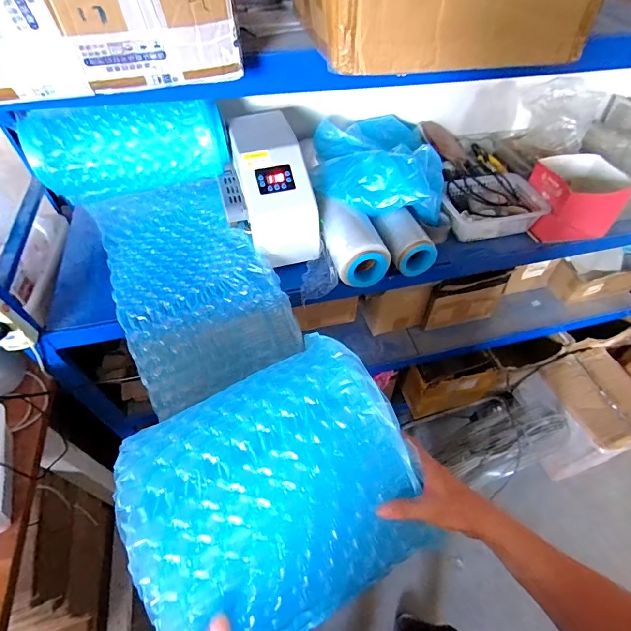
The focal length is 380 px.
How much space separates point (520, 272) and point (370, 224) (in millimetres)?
827

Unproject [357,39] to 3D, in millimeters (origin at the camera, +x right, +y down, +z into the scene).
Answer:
(51, -321, 454)

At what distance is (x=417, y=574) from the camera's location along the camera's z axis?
1.274 meters

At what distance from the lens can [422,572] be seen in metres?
1.279

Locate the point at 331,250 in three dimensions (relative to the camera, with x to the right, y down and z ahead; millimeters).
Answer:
(40, -151, 896)

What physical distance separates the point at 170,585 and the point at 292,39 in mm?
748

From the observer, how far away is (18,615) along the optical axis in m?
0.885

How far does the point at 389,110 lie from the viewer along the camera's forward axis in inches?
55.52

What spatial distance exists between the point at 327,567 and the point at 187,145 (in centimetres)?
87.7

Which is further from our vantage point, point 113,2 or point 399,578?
point 399,578

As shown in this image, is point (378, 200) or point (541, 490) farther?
point (541, 490)

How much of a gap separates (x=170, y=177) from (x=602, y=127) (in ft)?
4.807

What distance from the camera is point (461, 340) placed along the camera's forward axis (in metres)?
1.361

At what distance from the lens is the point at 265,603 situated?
0.430 m

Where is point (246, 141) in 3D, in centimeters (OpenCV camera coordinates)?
(-15.4, -39.7, 89.5)

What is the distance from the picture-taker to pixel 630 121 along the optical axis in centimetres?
123.0

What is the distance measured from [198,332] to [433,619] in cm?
123.9

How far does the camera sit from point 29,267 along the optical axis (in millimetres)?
975

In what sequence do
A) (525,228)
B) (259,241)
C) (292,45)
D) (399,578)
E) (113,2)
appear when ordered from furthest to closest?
(399,578)
(525,228)
(259,241)
(292,45)
(113,2)

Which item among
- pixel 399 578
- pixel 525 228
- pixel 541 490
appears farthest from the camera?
pixel 541 490

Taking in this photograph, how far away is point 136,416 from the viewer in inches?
46.02

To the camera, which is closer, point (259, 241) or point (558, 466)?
point (259, 241)

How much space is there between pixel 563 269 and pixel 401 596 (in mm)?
1307
